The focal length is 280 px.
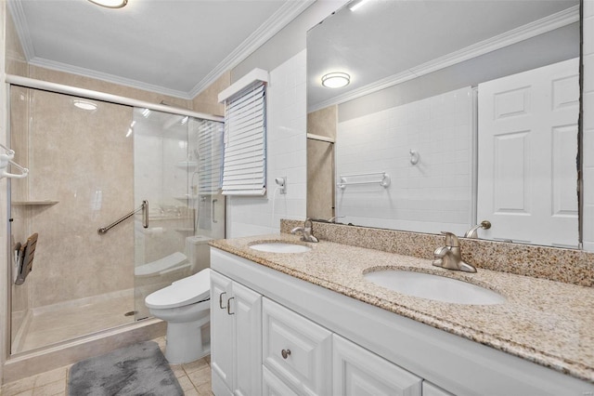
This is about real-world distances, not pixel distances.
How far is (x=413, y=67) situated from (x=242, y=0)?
1.33 m

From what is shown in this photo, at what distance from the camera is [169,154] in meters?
2.64

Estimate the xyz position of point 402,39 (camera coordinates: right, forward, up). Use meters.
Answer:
(0.50, 1.32, 0.75)

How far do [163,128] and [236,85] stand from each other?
2.69ft

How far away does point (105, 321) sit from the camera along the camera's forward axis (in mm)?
2398

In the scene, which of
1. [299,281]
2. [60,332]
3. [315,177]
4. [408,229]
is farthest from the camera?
[60,332]

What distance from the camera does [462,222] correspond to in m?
1.11

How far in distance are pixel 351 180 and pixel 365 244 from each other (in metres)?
0.36

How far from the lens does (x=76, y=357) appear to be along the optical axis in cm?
194

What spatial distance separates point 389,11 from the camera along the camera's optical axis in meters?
1.37

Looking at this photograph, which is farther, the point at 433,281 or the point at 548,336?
the point at 433,281

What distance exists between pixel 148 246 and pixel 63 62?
205 centimetres

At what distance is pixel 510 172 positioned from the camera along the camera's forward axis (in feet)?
3.18

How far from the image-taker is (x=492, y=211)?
3.36 feet

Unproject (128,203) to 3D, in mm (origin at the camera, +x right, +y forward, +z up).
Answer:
(-1861, 3061, -56)

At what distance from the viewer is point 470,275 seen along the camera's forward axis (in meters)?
0.92

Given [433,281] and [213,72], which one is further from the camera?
[213,72]

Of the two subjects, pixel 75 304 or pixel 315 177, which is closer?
pixel 315 177

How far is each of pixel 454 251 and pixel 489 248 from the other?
0.13m

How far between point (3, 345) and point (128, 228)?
147cm

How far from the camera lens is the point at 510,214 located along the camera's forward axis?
981mm

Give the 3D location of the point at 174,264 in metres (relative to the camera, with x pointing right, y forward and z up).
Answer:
(-1.15, 2.60, -0.62)

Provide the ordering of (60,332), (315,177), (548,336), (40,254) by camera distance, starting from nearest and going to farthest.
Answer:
(548,336), (315,177), (60,332), (40,254)
